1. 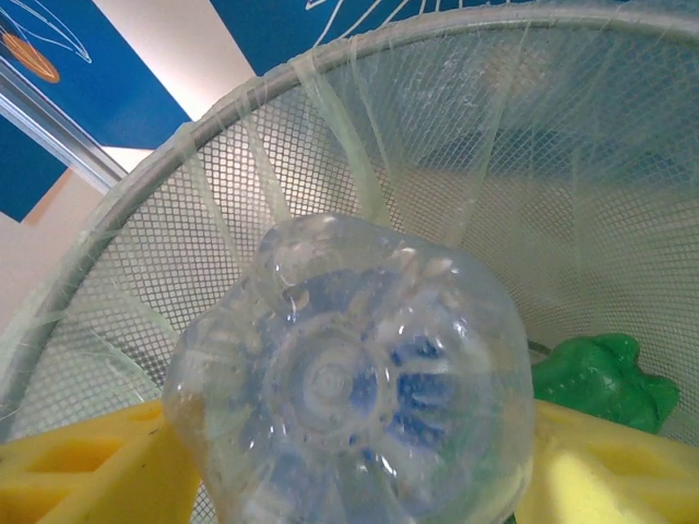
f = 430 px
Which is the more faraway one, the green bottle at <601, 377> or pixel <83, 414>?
The green bottle at <601, 377>.

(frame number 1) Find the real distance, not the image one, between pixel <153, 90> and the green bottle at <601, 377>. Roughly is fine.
0.43 m.

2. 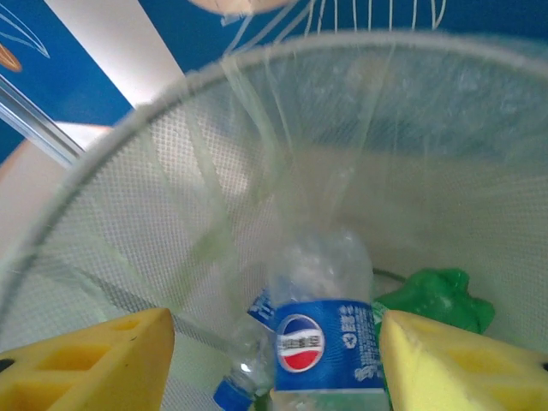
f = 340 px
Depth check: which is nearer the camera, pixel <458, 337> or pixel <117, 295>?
Pixel <458, 337>.

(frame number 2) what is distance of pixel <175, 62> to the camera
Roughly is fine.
0.33 m.

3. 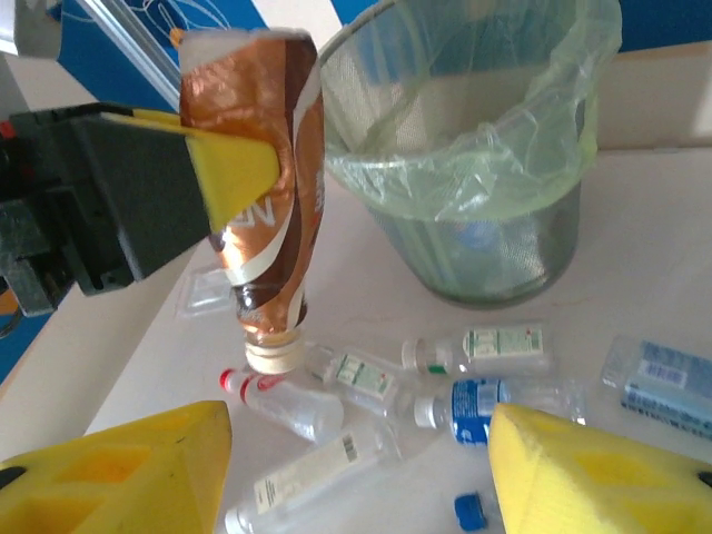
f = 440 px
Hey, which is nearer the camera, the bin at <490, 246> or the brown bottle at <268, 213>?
The brown bottle.

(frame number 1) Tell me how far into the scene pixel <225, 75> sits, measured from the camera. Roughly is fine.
0.34 m.

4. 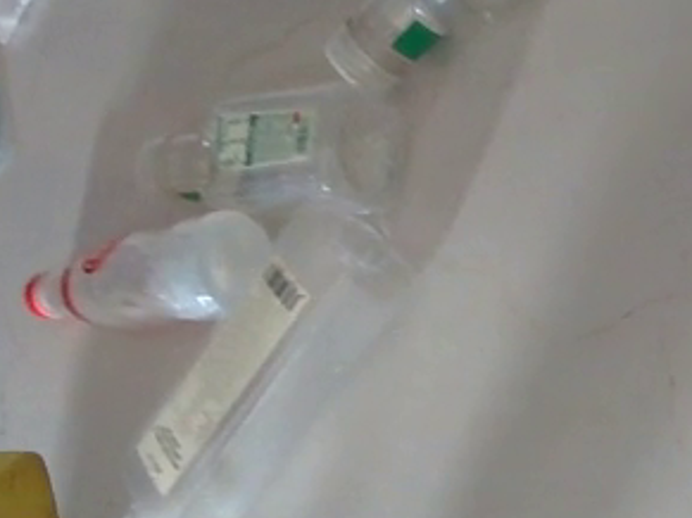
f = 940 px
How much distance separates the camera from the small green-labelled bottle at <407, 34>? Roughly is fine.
0.45 m.

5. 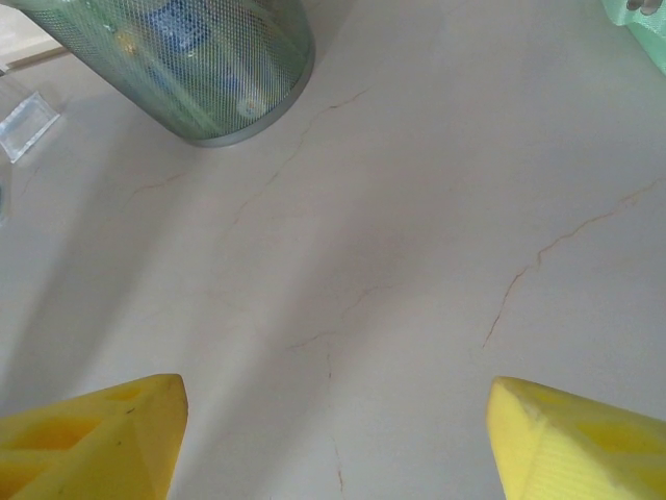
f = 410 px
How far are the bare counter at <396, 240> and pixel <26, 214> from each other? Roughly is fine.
0.51 m.

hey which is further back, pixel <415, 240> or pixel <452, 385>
Pixel <415, 240>.

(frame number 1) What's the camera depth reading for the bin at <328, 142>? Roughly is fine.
0.20 m.

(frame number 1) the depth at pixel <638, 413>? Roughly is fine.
0.19 m.

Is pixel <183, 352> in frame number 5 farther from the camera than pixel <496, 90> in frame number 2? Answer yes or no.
Yes.

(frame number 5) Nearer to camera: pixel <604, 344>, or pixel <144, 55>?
Pixel <604, 344>.

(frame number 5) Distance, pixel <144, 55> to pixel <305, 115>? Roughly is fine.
0.17 m.

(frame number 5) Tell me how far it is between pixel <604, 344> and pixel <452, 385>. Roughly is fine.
0.11 m.

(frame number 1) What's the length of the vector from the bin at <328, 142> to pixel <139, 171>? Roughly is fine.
0.08 m.

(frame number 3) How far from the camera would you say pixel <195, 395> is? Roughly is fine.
0.65 m.

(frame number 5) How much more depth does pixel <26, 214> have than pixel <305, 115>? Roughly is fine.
0.10 m.

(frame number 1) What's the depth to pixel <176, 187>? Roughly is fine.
0.19 m.

